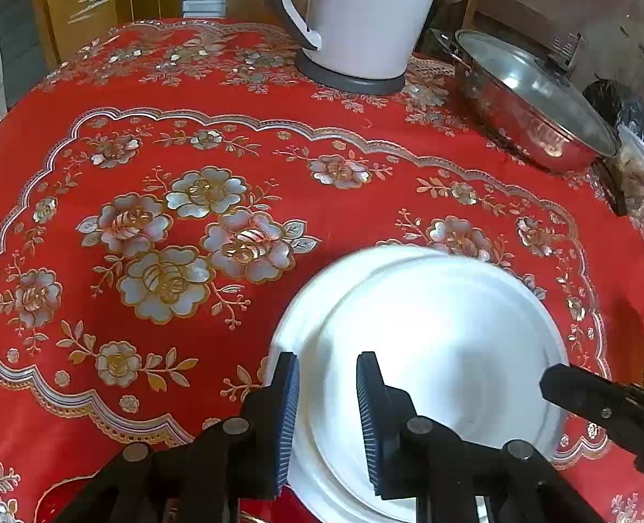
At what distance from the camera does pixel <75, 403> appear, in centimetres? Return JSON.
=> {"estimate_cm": 14.5}
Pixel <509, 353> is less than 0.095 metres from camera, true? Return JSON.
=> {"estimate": false}
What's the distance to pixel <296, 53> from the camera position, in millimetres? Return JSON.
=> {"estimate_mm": 363}
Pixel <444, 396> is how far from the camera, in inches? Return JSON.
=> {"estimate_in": 6.0}
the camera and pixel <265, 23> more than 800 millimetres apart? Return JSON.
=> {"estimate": false}
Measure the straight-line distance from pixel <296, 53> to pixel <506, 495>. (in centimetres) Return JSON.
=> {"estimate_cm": 44.8}
